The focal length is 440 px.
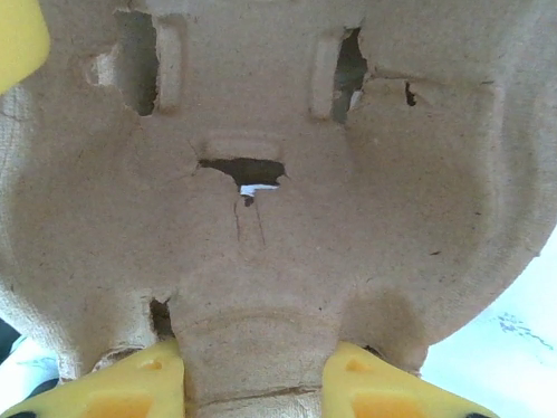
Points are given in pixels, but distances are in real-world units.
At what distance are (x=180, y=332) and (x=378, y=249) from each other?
1.54 inches

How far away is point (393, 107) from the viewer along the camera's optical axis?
0.280ft

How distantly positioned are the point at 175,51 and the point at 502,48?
6.3cm

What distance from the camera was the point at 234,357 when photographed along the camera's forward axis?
7.3 centimetres

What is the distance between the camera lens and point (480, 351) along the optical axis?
0.162 metres

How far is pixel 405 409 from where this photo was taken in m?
0.072

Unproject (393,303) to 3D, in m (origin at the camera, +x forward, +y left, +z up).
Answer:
(0.080, -0.020, -0.017)

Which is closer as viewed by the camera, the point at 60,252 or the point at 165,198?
the point at 60,252

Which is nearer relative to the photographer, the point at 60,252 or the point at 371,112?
the point at 60,252

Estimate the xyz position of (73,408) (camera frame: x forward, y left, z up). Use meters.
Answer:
(0.065, 0.031, -0.030)

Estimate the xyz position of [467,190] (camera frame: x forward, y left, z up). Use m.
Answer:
(0.072, -0.030, 0.003)

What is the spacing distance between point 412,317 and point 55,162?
0.065 m

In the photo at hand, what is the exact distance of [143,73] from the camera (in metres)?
0.097

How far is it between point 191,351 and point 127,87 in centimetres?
6.0

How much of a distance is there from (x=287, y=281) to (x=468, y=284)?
1.18 inches

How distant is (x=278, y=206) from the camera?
9.3 centimetres

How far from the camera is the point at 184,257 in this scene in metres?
0.080

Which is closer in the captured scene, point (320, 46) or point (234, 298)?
point (234, 298)

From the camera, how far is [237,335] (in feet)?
0.239

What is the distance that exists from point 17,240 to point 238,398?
0.143ft

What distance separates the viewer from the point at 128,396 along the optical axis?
70 mm
